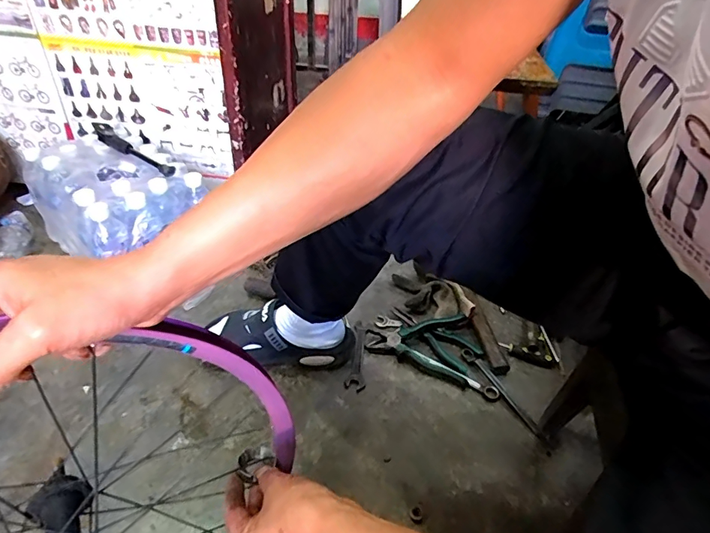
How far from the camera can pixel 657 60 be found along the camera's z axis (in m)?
0.217

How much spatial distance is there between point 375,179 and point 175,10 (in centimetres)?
79.1

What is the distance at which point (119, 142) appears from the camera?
3.080ft

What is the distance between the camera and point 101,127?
970mm

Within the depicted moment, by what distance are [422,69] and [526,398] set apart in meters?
0.648

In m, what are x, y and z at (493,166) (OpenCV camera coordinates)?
(0.115, -0.083, 0.369)

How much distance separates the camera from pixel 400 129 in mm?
307

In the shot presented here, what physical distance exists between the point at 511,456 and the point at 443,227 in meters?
0.455

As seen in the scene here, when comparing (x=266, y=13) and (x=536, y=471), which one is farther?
(x=266, y=13)

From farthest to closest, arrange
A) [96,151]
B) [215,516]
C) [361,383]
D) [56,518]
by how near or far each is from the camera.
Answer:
[96,151], [361,383], [215,516], [56,518]

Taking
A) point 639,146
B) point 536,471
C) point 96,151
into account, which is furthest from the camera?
point 96,151

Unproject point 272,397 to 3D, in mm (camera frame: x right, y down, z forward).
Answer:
(-78, 123, 417)

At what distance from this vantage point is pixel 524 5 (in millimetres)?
256

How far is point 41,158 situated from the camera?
34.84 inches

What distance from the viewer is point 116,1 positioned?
0.876m

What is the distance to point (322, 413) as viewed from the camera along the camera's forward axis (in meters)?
0.711

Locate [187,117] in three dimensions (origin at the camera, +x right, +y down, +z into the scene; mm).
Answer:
(-380, -338, 1008)

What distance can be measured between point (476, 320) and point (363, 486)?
38.6 centimetres

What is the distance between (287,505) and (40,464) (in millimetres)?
480

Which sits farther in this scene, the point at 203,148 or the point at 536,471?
the point at 203,148

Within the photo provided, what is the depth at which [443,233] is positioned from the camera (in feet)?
1.283

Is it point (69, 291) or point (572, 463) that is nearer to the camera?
point (69, 291)

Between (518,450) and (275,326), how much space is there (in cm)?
42.5
